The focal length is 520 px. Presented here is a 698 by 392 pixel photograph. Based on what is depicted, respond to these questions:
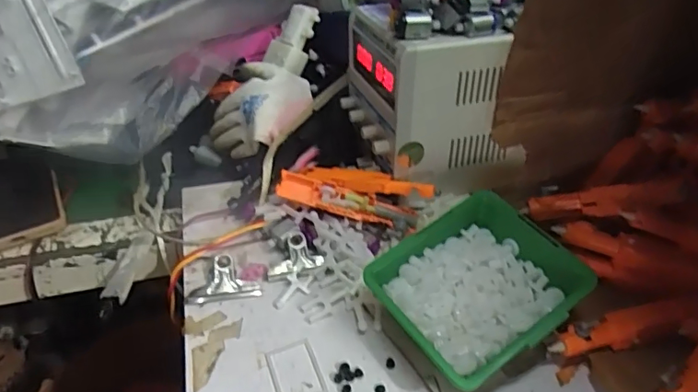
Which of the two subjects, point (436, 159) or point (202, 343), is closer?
point (202, 343)

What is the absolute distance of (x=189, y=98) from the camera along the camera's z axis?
588 millimetres

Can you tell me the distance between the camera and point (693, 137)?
1.286 ft

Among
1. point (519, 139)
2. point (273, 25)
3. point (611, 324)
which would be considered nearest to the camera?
point (611, 324)

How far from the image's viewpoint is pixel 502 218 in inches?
15.73

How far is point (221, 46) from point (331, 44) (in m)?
0.131

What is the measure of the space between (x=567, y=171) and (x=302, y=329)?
25.7 cm

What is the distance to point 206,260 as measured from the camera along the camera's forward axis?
42.7 cm

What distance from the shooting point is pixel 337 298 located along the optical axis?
40.1 cm

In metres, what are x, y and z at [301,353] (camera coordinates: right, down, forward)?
(-0.034, 0.112, 0.372)

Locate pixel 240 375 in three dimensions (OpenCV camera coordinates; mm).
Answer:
(-74, 123, 359)

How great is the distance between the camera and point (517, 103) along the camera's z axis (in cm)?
39.3

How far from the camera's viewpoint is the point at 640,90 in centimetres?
41.1

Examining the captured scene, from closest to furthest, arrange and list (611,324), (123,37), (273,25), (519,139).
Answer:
(611,324) → (519,139) → (123,37) → (273,25)

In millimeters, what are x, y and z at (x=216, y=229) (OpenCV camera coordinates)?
(-115, 29, 456)

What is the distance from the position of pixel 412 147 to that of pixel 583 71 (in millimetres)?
141

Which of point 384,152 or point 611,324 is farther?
point 384,152

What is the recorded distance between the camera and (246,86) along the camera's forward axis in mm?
516

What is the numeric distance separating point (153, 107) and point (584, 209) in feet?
1.485

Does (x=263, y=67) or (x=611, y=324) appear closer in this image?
(x=611, y=324)

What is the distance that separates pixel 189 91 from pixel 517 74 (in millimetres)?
373

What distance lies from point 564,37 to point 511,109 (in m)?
0.065

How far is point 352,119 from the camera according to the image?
0.492 m
